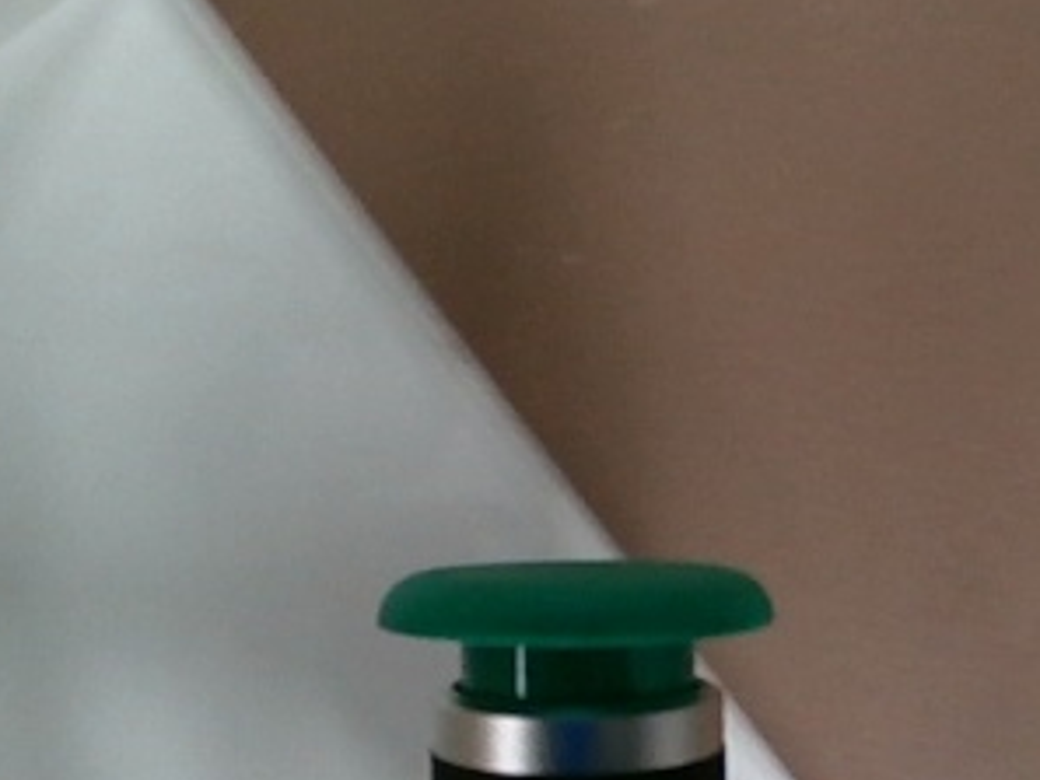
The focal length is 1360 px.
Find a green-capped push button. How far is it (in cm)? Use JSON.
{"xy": [562, 634], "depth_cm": 13.0}
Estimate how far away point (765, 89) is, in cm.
30.8
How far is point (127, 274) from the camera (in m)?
0.238
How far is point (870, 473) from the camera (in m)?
0.308
